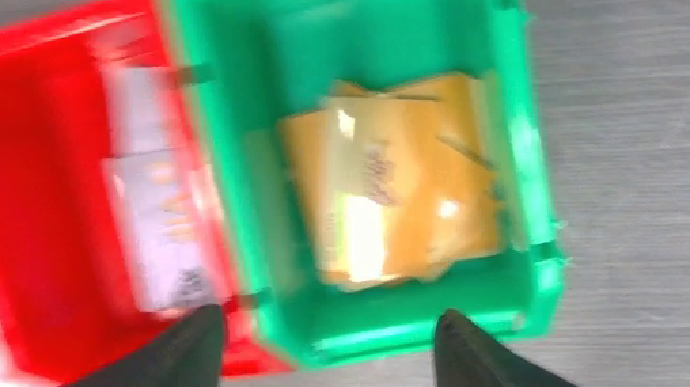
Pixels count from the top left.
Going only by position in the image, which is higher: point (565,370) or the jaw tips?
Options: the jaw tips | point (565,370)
the jaw tips
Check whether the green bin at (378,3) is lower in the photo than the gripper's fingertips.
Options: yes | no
no
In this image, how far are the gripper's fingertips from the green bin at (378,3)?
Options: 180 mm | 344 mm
180 mm
